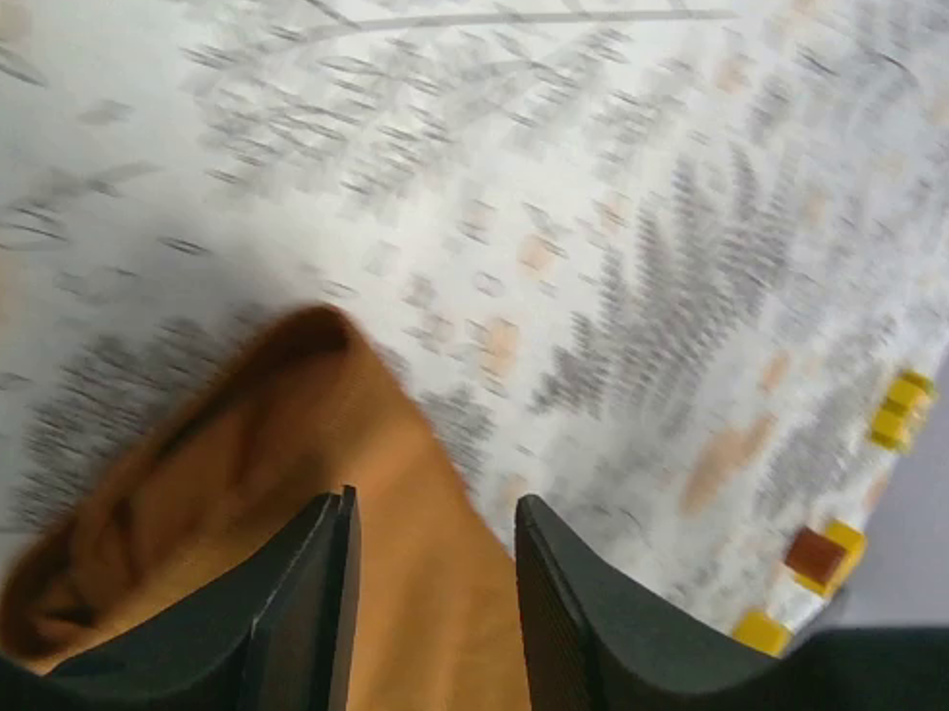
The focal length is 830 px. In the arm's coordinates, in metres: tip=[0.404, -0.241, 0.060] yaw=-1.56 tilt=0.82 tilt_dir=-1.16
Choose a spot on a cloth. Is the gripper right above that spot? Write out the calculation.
Cloth: pixel (304, 426)
Where the gripper would land: (281, 401)
Offset right in the picture ≈ -0.008 m, after correcting for the viewing angle (in raw pixels, the point is right of the landing spot)
Offset up in the picture ≈ 0.008 m, after correcting for the viewing angle (in raw pixels, the point is below the landing spot)
Picture right, in the arm's axes = (cos(yaw), sin(yaw)) = (cos(-1.56), sin(-1.56)) = (0.011, -1.000)
Picture up, in the arm's axes = (-sin(yaw), cos(yaw)) = (1.000, 0.011)
Move = offset right × picture right + offset up × picture up = -0.008 × (0.011, -1.000) + 0.008 × (1.000, 0.011) = (0.008, 0.008) m
Target = tip + move = (0.404, -0.241) + (0.008, 0.008) = (0.412, -0.233) m
Length of the move = √(0.008² + 0.008²) = 0.011 m
Lined up (within 0.02 m)? 0.011 < 0.02, so yes
